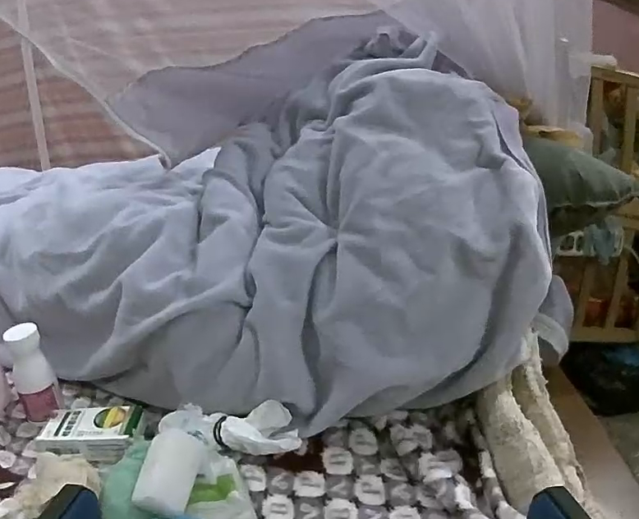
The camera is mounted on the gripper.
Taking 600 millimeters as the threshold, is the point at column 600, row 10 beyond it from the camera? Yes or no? Yes.
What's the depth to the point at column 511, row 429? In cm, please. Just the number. 34.9
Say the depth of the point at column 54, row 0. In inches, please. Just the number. 16.1
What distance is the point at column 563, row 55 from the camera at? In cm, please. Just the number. 46.7
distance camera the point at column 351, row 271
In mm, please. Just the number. 401
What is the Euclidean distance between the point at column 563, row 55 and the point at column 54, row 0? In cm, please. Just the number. 51.6
